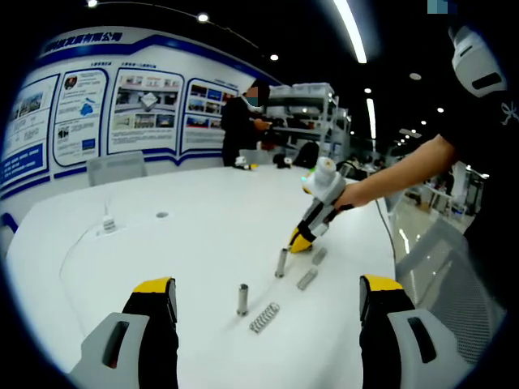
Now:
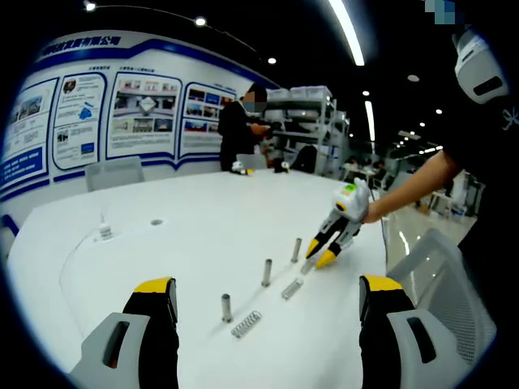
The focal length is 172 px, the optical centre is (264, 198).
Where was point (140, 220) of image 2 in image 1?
[144, 212]
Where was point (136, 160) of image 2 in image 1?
[139, 155]
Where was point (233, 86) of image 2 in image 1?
[235, 82]
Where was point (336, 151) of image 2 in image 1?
[337, 149]
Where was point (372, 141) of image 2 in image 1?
[373, 139]
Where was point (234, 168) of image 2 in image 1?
[238, 163]
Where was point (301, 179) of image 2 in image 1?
[303, 175]
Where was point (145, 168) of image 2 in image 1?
[147, 164]
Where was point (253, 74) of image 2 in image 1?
[255, 71]
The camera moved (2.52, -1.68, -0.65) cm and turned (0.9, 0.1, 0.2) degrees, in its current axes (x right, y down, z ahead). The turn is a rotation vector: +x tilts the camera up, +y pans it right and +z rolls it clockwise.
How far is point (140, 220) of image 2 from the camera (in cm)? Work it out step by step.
Match in image 1: (144, 212)
Lens distortion: too large to triangulate
Depth by eye ≈ 44.0 cm
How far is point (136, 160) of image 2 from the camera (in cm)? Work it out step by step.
Match in image 1: (139, 155)
Lens distortion: too large to triangulate
Depth by eye ≈ 89.7 cm
